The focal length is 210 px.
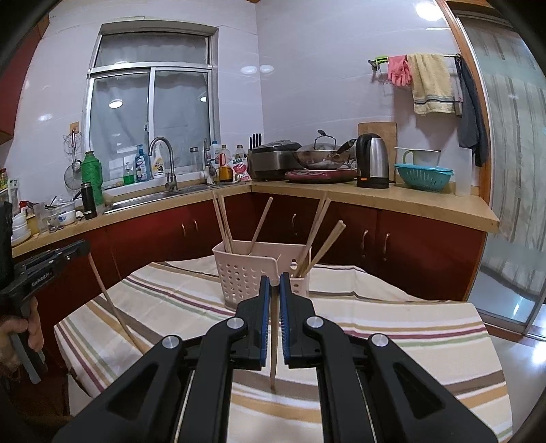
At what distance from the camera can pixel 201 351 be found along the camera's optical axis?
6.1cm

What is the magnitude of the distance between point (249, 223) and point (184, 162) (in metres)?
0.863

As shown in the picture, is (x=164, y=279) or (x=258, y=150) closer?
(x=164, y=279)

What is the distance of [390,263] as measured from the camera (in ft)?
2.060

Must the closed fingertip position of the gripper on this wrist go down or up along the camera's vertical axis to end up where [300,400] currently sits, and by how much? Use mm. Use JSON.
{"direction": "down", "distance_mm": 205}

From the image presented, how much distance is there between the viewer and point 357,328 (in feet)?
1.138

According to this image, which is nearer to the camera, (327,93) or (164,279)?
(164,279)

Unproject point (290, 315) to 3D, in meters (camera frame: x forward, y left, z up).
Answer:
(0.086, -0.007, -0.037)

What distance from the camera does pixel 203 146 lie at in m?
1.414

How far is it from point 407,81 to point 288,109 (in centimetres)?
100.3

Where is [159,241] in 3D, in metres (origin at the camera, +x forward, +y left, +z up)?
(0.855, 0.524, -0.052)

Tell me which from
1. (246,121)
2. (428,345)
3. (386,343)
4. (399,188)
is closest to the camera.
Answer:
(386,343)

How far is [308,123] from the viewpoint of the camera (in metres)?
1.390

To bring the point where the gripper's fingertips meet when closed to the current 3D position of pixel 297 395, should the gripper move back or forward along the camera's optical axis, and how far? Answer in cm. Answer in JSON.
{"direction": "forward", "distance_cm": 10.2}

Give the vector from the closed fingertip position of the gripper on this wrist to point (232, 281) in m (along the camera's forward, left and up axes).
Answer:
(0.274, 0.083, -0.067)

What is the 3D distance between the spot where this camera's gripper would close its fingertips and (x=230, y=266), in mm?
277

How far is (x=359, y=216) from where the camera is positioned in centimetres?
68.2

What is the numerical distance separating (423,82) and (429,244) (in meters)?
0.820

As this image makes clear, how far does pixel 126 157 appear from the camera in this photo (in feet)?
3.996

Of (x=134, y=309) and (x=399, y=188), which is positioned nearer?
(x=134, y=309)

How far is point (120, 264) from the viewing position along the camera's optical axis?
749 mm

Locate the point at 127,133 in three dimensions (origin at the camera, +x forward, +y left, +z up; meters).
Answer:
(1.186, 1.120, 0.735)

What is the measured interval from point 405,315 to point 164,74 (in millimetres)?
2104

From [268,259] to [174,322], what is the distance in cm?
25.9

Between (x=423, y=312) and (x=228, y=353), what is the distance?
46.0 centimetres

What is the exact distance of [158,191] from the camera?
4.216ft

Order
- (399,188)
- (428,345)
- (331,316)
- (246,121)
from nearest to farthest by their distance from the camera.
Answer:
(428,345)
(331,316)
(399,188)
(246,121)
